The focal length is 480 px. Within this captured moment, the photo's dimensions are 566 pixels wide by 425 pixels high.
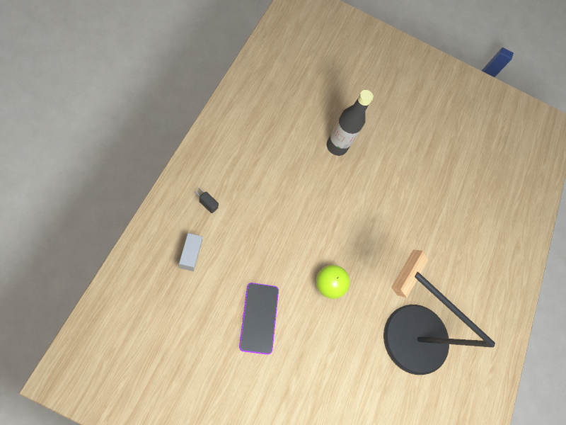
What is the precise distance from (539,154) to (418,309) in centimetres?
63.3

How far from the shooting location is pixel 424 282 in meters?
0.882

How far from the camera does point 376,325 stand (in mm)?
1131

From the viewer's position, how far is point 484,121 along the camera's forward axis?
4.621 feet

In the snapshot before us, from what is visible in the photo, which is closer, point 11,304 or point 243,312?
point 243,312

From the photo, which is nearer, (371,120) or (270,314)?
(270,314)

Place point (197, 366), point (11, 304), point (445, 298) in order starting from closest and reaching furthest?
point (445, 298) < point (197, 366) < point (11, 304)

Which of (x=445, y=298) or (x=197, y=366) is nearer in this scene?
(x=445, y=298)

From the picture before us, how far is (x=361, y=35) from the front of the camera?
1441 mm

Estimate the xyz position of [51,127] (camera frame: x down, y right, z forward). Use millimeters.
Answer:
(-323, -877, 1830)

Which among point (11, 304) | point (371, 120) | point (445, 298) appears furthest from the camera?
point (11, 304)

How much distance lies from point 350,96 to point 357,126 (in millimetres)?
239

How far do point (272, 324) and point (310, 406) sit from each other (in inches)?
7.55

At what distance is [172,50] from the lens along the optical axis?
2.051 metres

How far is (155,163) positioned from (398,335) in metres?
1.157

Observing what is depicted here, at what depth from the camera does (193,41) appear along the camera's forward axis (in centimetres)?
208.8

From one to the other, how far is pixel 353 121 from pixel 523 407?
133.4 centimetres

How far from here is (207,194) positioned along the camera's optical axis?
1137 mm

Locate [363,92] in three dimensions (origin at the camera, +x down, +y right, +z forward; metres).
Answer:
(-0.267, 0.179, 1.078)

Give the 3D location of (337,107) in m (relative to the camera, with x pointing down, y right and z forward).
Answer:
(-0.290, 0.151, 1.333)

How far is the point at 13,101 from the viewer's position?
6.036 feet

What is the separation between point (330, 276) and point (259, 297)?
167 mm

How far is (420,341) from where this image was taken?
111.0 cm
